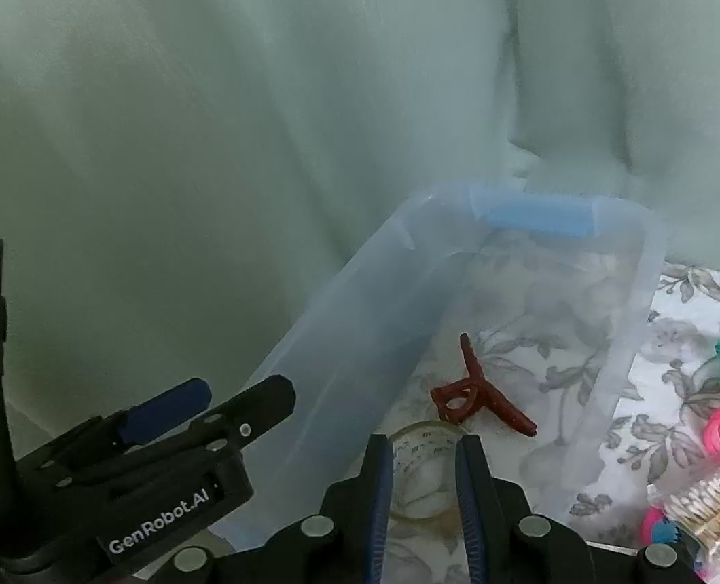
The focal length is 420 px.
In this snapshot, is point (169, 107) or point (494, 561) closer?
point (494, 561)

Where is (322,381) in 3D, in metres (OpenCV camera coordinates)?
(-0.028, 0.065, 0.302)

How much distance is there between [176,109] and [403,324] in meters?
0.262

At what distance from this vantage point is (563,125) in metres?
0.343

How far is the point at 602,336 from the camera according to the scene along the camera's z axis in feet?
1.139

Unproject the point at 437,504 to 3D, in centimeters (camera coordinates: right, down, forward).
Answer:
(6.1, 17.6, 31.0)

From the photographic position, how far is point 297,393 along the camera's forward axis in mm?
288

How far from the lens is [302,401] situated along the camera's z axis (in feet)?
0.957

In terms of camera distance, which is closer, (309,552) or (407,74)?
(309,552)

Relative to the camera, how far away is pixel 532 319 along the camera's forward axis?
40.1 centimetres

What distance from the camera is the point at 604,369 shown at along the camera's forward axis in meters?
0.163

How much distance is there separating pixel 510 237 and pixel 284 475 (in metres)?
0.254

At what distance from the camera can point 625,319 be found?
176 mm

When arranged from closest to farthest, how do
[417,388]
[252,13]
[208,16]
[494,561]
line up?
1. [494,561]
2. [208,16]
3. [252,13]
4. [417,388]

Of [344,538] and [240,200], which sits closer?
[344,538]

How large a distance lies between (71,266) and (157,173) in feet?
0.304

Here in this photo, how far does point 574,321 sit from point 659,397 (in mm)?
120

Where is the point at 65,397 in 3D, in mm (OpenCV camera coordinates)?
(-224, 70, 248)

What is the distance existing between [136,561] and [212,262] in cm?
27.2

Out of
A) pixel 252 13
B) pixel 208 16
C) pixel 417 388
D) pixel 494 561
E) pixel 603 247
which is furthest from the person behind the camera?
pixel 417 388

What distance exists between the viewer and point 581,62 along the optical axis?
0.868 ft

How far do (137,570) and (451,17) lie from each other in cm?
40.0

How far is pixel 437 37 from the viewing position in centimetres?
30.8
